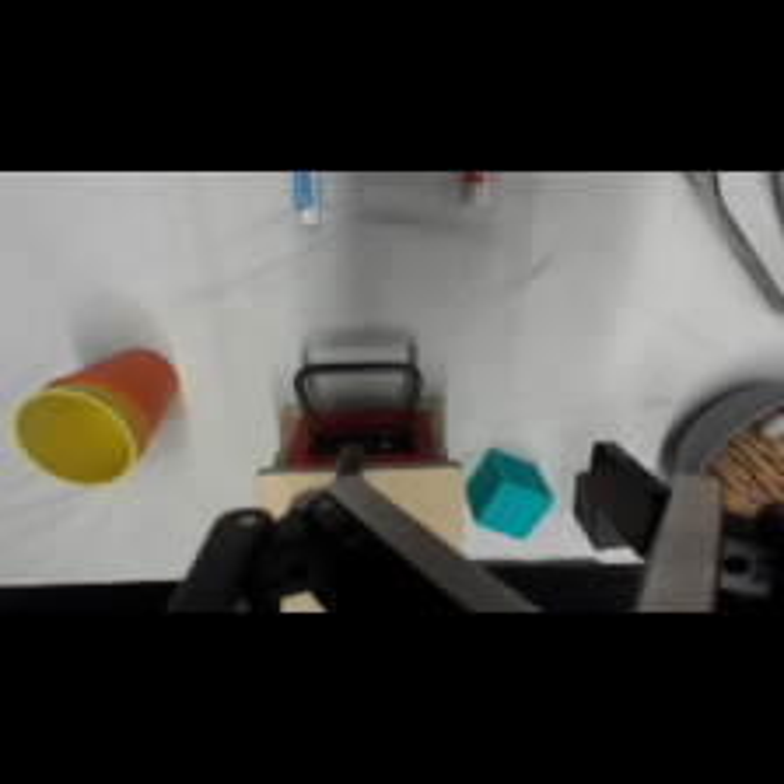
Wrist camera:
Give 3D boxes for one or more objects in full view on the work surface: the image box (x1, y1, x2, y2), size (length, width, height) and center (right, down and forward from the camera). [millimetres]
1. orange and yellow cup: [14, 350, 178, 486], [79, 76, 108], [-222, 11, 340] mm

